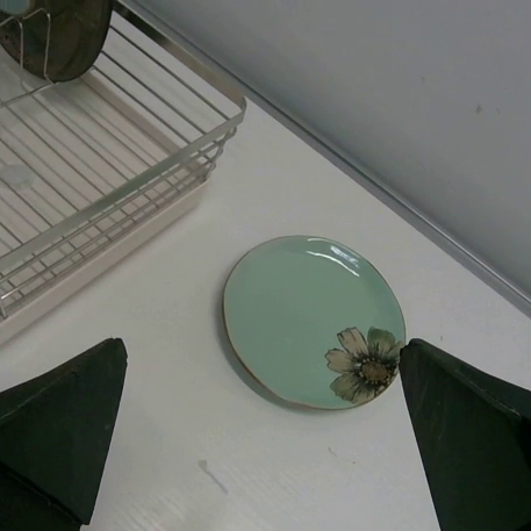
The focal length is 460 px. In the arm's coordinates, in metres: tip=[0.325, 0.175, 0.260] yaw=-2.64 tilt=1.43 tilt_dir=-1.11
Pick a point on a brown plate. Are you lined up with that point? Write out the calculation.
Brown plate: pixel (80, 22)
Going straight down, the gripper lands at: (184, 486)
Offset right in the image ≈ -0.145 m
Offset up in the image ≈ 0.380 m
Image right, in the arm's axes = (cos(yaw), sin(yaw)) = (cos(-2.64), sin(-2.64)) = (-0.877, -0.481)
Image up, in the arm's axes = (-sin(yaw), cos(yaw)) = (0.481, -0.877)
Move = offset right * image right + offset up * image up = -0.145 * (-0.877, -0.481) + 0.380 * (0.481, -0.877) = (0.310, -0.264) m
New position = tip + move = (0.325, 0.175) + (0.310, -0.264) = (0.635, -0.089) m
Distance to move = sqrt(0.310^2 + (-0.264)^2) = 0.407 m
Lined up (within 0.02 m)? 0.407 >= 0.02, so no
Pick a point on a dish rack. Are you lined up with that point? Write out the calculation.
Dish rack: pixel (31, 180)
Going straight down, the gripper lands at: (184, 486)
Offset right in the image ≈ -0.182 m
Offset up in the image ≈ 0.279 m
Image right, in the arm's axes = (cos(yaw), sin(yaw)) = (cos(-2.64), sin(-2.64)) = (-0.877, -0.481)
Image up, in the arm's axes = (-sin(yaw), cos(yaw)) = (0.481, -0.877)
Move = offset right * image right + offset up * image up = -0.182 * (-0.877, -0.481) + 0.279 * (0.481, -0.877) = (0.294, -0.157) m
New position = tip + move = (0.325, 0.175) + (0.294, -0.157) = (0.619, 0.018) m
Distance to move = sqrt(0.294^2 + (-0.157)^2) = 0.333 m
Lined up (within 0.02 m)? 0.333 >= 0.02, so no
